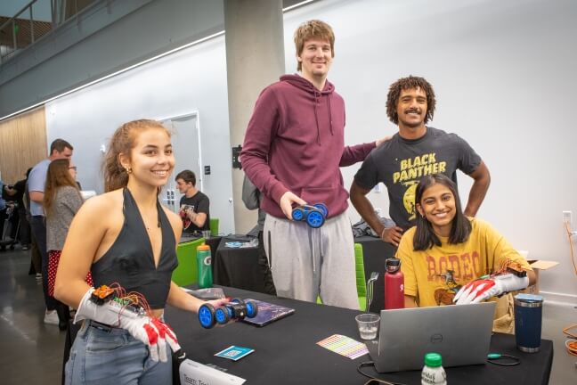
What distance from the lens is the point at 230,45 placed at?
4.64 meters

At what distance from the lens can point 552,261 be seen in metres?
3.96

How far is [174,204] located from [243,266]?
14.6ft

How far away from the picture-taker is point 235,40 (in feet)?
15.0

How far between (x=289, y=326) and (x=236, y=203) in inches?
130

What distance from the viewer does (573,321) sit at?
3.62 metres

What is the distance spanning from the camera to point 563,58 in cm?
380

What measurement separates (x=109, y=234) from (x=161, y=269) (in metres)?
0.20

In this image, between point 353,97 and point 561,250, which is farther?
point 353,97

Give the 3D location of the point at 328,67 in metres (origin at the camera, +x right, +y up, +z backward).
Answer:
(0.17, 0.55, -1.96)

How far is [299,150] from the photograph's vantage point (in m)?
1.92

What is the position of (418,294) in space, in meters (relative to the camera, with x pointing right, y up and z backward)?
(0.55, -0.43, -1.88)

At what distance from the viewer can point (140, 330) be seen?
46.4 inches

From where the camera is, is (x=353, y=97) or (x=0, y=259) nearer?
(x=353, y=97)

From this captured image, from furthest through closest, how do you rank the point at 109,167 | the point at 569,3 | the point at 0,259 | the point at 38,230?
the point at 0,259 → the point at 38,230 → the point at 569,3 → the point at 109,167

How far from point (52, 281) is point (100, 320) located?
2.94 metres

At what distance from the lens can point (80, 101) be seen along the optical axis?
32.9 feet

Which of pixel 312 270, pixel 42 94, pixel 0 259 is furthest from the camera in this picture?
pixel 42 94

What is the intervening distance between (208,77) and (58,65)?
4369 millimetres

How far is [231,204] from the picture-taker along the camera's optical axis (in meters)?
6.73

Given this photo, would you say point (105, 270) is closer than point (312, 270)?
Yes

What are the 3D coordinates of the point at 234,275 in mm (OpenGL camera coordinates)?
(-438, -677, -3611)

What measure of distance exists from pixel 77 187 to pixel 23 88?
8711mm
